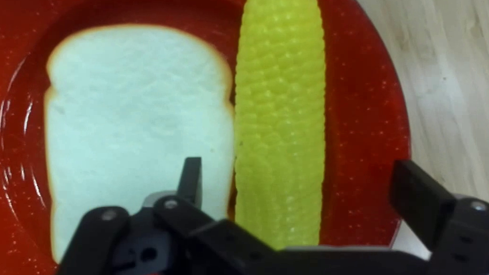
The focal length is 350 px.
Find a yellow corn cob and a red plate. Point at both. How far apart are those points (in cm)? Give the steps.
Yellow corn cob: at (280, 112), depth ≈ 14.1 cm
Red plate: at (366, 107), depth ≈ 16.0 cm
Gap in the image plane ≈ 4.2 cm
Depth gap = 16.0 − 14.1 = 1.9 cm
Straight-line distance = √(gap in the image plane² + depth gap²) = √(4.2² + 1.9²) = 4.6 cm
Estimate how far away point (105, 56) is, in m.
0.16
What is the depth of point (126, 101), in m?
0.16
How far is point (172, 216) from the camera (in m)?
0.11
